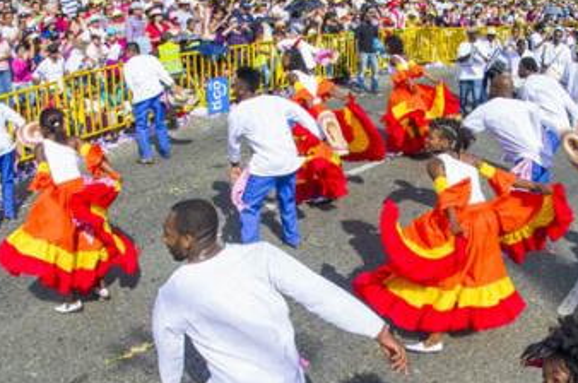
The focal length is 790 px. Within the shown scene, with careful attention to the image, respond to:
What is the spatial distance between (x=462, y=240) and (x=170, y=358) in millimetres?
3029

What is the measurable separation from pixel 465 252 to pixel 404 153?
6385 millimetres

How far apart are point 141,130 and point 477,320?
7151 mm

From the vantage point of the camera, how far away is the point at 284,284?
12.5ft

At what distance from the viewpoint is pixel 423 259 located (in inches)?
244

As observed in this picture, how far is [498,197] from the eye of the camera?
685 centimetres

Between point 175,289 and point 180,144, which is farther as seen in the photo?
point 180,144

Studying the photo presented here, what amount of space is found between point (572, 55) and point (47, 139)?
11709mm

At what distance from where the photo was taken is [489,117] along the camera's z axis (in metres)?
8.03

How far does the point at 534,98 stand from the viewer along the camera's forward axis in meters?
9.04

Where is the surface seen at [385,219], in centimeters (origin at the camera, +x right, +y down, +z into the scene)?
(80, 24, 648)

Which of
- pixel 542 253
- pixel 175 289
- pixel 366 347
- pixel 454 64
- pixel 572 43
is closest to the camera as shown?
pixel 175 289

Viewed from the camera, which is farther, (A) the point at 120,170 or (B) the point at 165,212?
(A) the point at 120,170

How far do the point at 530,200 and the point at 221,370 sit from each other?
4.42m

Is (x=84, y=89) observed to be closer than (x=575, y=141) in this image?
No

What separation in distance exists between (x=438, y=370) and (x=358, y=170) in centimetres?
573

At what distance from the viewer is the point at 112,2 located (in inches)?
939

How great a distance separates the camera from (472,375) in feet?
20.0

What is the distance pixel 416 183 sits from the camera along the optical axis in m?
11.2

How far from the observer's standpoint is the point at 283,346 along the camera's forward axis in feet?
12.7

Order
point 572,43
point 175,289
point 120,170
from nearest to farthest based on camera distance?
point 175,289 < point 120,170 < point 572,43

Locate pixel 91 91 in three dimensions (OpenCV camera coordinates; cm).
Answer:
(-315, -156, 1335)

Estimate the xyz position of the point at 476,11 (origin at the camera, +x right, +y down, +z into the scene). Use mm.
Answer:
(7006, -6610, 29940)
